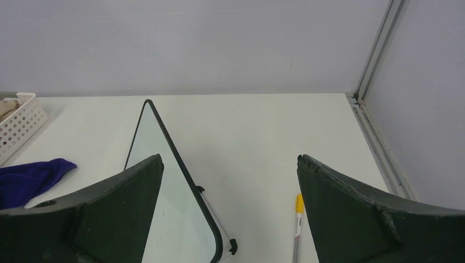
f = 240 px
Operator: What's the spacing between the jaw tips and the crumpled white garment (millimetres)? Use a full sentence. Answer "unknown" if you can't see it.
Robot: unknown
Operator: At which pixel can you see the yellow-capped marker, and how far away, in millimetres? Answer "unknown" if you can't see it.
Robot: x=298, y=224, 428 mm
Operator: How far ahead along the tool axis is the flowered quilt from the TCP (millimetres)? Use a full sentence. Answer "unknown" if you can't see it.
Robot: unknown
Operator: How far forward must the end effector still travel before its fingertips draw even with the whiteboard (millimetres)? Use a full sentence. Answer "unknown" if you can't see it.
Robot: Only counting the approach direction, the whiteboard is forward of the fingertip plane by 33 mm.
